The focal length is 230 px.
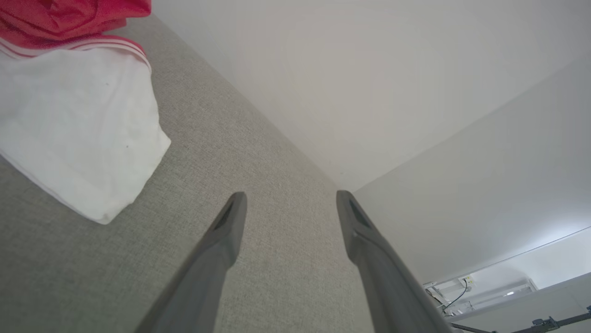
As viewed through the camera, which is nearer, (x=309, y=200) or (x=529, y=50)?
(x=309, y=200)

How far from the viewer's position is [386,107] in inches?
24.17

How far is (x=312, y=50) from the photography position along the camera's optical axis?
20.96 inches

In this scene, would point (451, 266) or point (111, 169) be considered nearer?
point (111, 169)

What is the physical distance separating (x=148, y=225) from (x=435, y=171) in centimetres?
86.6

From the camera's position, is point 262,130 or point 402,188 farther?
point 402,188

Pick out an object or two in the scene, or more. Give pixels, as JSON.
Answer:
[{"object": "sleeve", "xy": [78, 120]}]

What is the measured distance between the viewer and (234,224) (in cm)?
8.1

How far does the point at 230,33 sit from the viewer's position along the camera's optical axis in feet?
1.705

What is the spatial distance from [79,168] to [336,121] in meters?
0.585

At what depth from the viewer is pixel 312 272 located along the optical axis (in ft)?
0.788

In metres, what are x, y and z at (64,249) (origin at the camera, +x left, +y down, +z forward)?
(0.127, 0.050, 0.118)

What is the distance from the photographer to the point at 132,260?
0.138 metres

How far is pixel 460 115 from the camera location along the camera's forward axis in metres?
0.612

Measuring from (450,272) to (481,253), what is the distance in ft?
0.670

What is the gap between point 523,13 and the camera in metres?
0.463

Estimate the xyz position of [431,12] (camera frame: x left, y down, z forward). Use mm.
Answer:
(-294, -317, 472)

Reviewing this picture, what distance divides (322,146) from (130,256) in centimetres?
61.1
